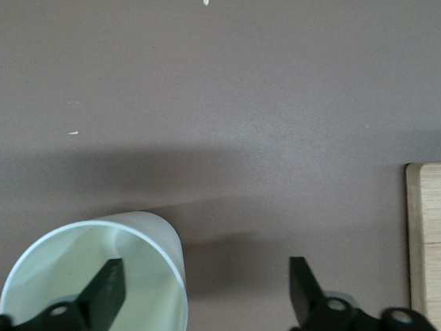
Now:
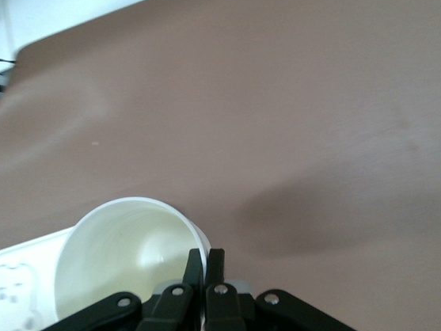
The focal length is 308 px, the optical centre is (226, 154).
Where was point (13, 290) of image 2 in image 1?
out of view
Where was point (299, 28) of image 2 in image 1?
out of view
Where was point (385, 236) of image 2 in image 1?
out of view
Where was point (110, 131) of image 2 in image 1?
out of view
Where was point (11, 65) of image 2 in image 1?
out of view
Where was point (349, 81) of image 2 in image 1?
out of view
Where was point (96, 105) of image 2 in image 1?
out of view
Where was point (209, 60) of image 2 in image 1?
out of view
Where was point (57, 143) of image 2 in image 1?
out of view
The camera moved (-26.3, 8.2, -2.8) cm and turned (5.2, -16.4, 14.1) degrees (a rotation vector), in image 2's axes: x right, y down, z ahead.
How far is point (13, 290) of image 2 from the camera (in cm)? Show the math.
In image 1: out of view, so can't triangulate
Estimated depth ≈ 35.7 cm
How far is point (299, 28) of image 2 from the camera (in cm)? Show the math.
In image 1: out of view, so can't triangulate
Estimated depth ≈ 29.8 cm
